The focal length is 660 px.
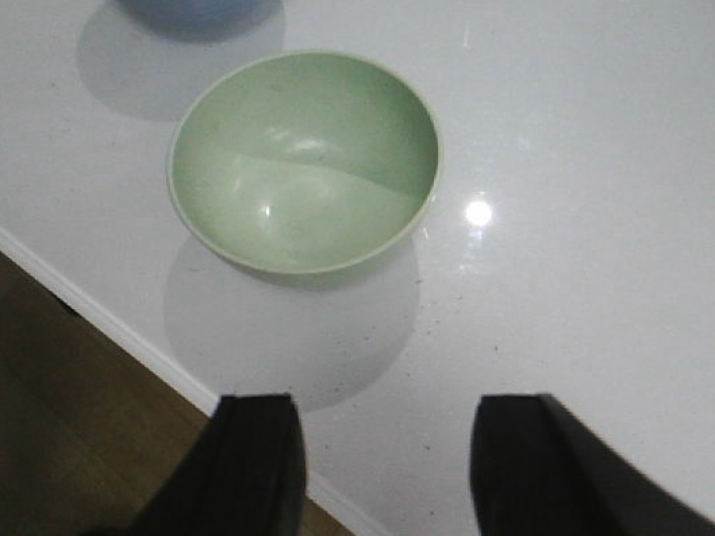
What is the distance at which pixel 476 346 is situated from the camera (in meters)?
0.336

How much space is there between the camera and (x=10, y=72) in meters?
0.436

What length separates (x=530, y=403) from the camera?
10.6 cm

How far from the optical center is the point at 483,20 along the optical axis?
0.442 m

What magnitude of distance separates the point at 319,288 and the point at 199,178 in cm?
8.1

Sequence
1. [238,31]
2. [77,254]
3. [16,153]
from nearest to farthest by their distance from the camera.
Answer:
[77,254] < [16,153] < [238,31]

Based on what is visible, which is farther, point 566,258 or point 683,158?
point 683,158

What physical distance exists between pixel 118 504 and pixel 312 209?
2.885 feet

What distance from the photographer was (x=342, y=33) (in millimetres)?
440

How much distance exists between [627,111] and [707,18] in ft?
0.333

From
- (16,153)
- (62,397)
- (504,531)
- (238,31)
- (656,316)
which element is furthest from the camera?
(62,397)

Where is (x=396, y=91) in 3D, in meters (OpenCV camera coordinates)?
(0.020, -0.090, 0.337)

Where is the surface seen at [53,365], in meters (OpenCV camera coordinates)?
(-0.528, 0.169, 1.176)

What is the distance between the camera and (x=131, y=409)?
113.3cm

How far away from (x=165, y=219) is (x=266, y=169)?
0.210ft

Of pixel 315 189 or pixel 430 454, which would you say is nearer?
pixel 430 454

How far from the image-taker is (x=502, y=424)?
101 millimetres

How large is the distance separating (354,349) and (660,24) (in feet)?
0.981

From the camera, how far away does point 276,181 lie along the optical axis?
0.371 metres

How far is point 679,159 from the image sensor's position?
38.4 cm

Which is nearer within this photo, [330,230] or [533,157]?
[330,230]

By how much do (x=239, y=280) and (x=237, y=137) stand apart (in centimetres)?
7.6

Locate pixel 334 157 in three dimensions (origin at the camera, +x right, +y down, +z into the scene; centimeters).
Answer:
(-1.3, -6.3, 37.5)
